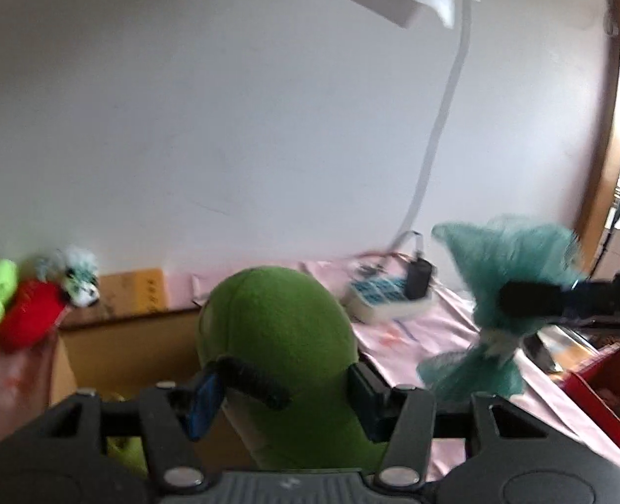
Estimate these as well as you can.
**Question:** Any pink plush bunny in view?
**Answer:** No

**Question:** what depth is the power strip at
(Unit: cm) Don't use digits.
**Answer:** Sixty-five centimetres

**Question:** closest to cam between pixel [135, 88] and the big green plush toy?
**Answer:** The big green plush toy

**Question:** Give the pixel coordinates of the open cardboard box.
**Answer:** [123, 347]

